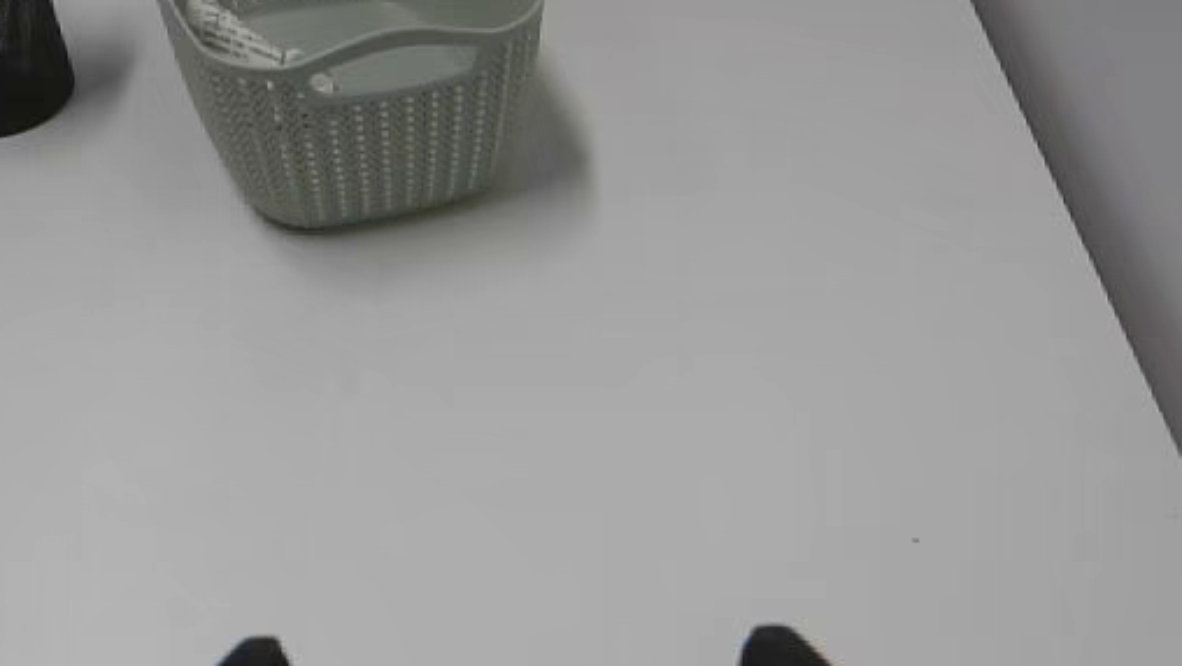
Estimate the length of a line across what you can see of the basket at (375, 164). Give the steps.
Real span: about 13.3 cm
Opposite edges: (191, 96), (522, 96)
Span in pixels = 522 - 191 = 331 px
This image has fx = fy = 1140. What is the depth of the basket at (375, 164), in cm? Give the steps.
Distance = focal length * real span / span in pixels = 1140 * 13.3 / 331 = 45.8 cm
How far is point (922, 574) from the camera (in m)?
0.399
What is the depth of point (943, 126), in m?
0.554
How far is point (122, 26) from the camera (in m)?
0.587
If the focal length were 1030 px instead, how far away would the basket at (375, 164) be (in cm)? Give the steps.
Distance = focal length * real span / span in pixels = 1030 * 13.3 / 331 = 41.4 cm
